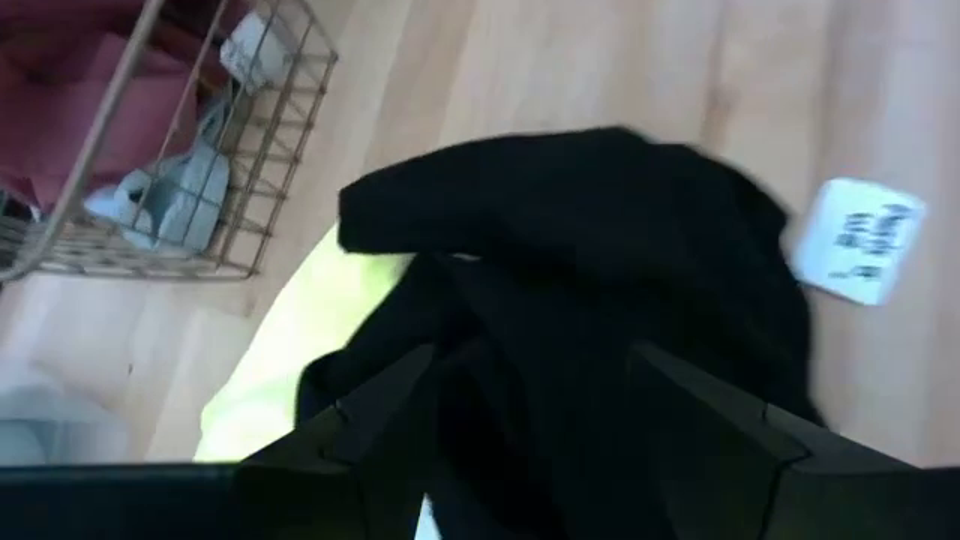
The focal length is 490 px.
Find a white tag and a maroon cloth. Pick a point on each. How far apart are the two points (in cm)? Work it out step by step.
White tag: pixel (867, 216), depth ≈ 20.2 cm
Maroon cloth: pixel (65, 35), depth ≈ 26.1 cm
Offset across the image ≈ 40.2 cm
Depth offset = 26.1 - 20.2 = 5.9 cm
Total distance = √(offset across the image² + depth offset²) = √(40.2² + 5.9²) = 40.6 cm
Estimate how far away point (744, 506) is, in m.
0.07
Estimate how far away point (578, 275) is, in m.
0.14
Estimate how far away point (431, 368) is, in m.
0.09
